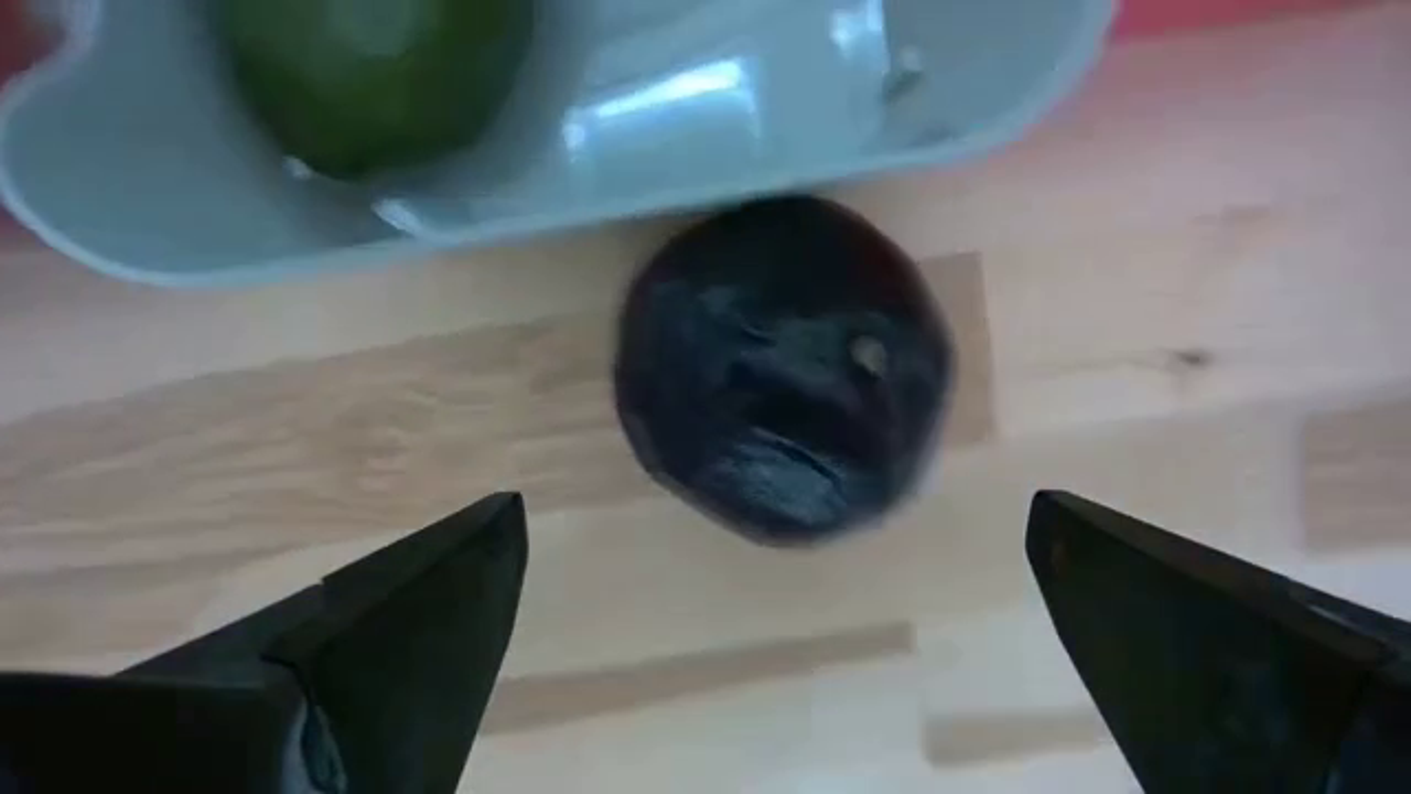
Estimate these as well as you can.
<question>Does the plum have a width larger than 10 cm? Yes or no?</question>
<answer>No.</answer>
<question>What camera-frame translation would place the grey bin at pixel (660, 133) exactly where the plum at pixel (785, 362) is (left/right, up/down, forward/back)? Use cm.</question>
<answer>2.4 to the right, 5.4 down and 4.4 back</answer>
